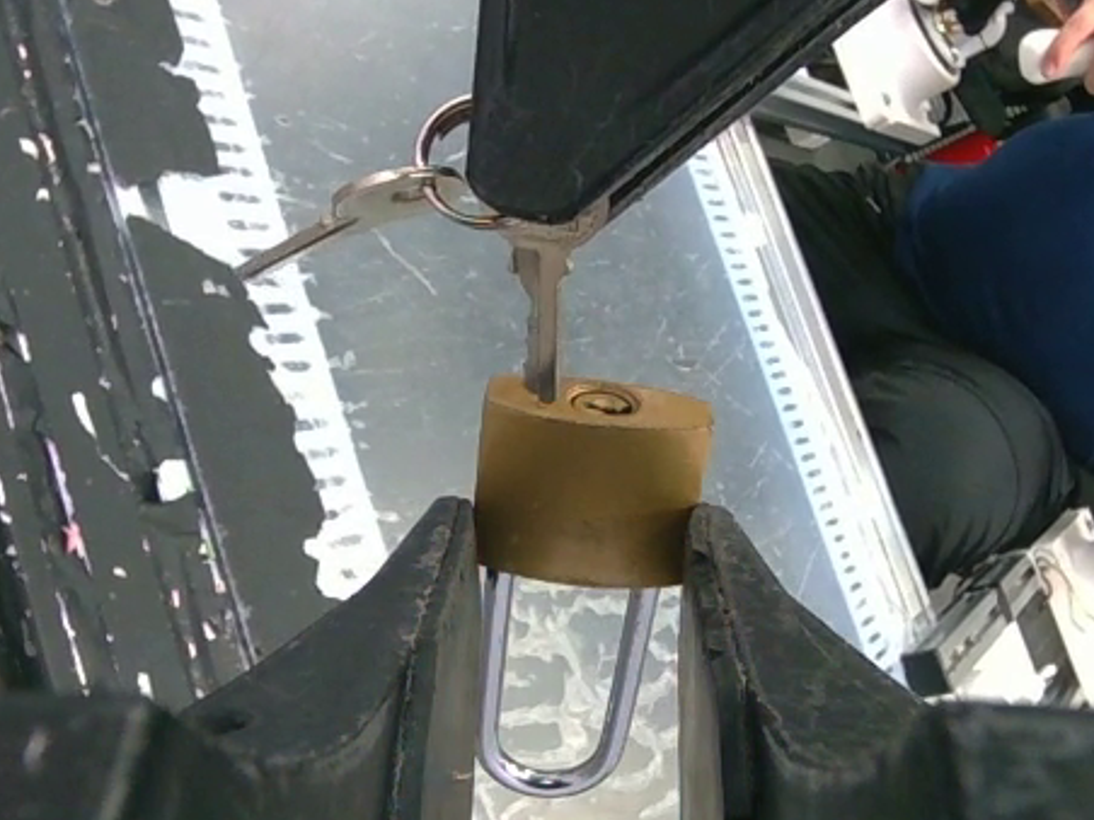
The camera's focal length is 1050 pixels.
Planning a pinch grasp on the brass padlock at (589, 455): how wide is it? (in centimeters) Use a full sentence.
The brass padlock at (589, 455) measures 2.9 cm across.
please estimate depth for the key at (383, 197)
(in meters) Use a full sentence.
The depth of the key at (383, 197) is 0.118 m.
